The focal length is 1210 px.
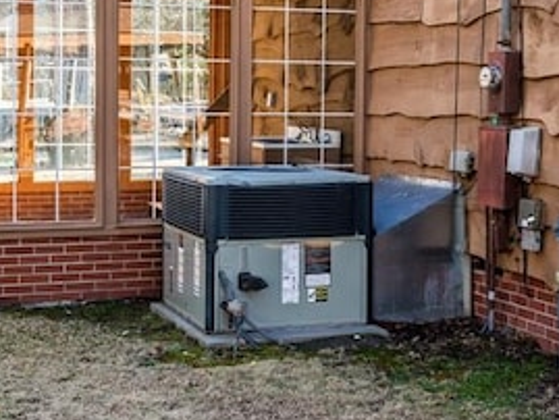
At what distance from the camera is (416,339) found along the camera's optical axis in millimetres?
6479

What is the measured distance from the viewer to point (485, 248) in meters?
6.52

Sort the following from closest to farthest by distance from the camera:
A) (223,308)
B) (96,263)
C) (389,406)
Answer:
(389,406) → (223,308) → (96,263)

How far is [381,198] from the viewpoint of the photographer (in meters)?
7.27

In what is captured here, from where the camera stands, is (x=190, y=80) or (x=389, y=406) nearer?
(x=389, y=406)

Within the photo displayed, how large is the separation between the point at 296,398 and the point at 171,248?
2.01m

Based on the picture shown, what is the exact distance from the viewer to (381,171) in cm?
770

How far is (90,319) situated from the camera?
7.12 metres

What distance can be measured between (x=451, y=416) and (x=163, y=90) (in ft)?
11.4

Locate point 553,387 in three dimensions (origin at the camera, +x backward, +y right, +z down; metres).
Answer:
(-5.41, 1.24, 0.80)

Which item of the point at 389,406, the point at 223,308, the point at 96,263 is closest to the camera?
the point at 389,406

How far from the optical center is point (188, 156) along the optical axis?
25.9ft

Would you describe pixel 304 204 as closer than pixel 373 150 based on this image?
Yes

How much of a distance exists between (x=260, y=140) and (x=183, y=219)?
4.44 ft

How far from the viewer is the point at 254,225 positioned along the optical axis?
6.39m

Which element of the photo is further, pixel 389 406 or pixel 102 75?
pixel 102 75

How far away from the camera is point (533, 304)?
615 cm

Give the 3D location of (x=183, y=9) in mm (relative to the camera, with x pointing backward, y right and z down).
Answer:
(-7733, -606, -1278)

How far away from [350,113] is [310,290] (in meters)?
1.77

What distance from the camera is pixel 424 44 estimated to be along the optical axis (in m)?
7.07

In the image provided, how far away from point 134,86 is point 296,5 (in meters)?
1.18

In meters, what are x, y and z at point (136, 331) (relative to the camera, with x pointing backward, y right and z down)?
(-6.79, -0.79, 0.67)

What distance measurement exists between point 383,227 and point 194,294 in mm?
1120
